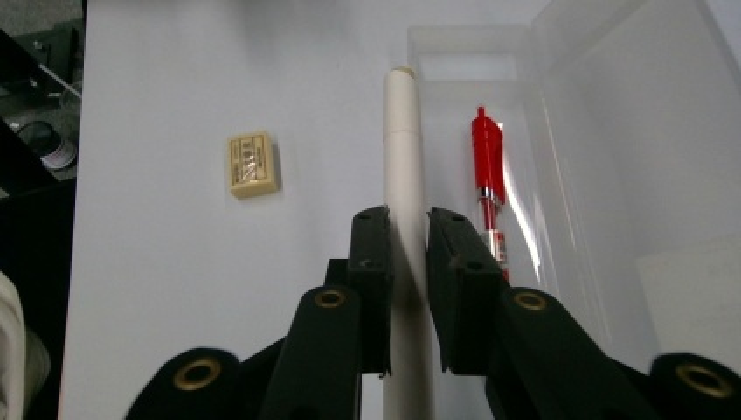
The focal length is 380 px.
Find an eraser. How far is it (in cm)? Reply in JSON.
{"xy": [254, 181], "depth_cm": 19.6}
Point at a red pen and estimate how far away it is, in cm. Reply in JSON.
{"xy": [484, 128], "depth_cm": 20.6}
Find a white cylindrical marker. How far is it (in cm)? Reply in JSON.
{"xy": [408, 385], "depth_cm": 8.2}
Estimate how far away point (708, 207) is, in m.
0.128
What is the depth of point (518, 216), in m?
0.197
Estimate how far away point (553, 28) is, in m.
0.209
